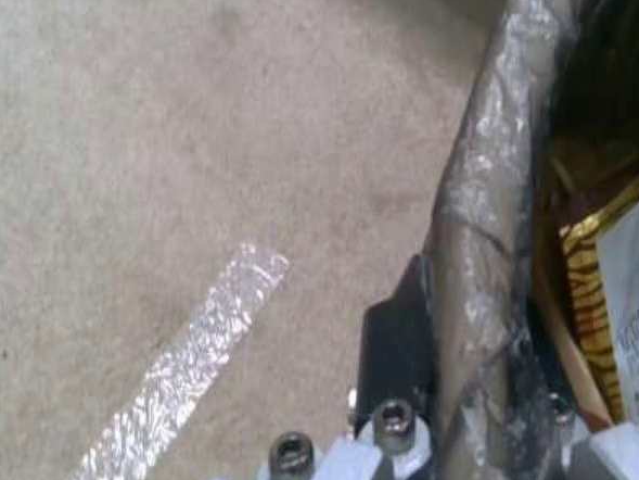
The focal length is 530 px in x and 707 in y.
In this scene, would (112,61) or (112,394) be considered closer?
(112,394)

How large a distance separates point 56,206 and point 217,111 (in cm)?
15.8

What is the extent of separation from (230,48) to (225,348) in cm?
26.3

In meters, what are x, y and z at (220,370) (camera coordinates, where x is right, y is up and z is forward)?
(-0.077, -0.079, 0.438)

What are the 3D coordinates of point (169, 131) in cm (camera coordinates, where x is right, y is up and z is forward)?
(-14.3, 7.8, 54.7)

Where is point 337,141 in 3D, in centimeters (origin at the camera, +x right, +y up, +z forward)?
(2.0, 7.3, 53.2)

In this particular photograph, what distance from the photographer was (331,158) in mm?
523

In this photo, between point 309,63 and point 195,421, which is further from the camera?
point 309,63

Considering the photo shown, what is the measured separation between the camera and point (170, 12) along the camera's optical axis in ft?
2.031

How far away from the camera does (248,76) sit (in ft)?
1.877

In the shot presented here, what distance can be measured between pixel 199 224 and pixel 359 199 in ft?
0.478

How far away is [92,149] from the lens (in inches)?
21.38

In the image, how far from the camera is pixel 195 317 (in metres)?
0.460

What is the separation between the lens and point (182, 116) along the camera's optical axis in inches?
21.82

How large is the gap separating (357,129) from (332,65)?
0.238 ft

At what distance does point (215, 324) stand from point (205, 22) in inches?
10.99

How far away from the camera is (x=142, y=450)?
415mm

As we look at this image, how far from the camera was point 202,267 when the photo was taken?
0.480 meters

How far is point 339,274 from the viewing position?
18.44 inches

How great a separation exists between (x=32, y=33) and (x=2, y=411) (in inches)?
12.65
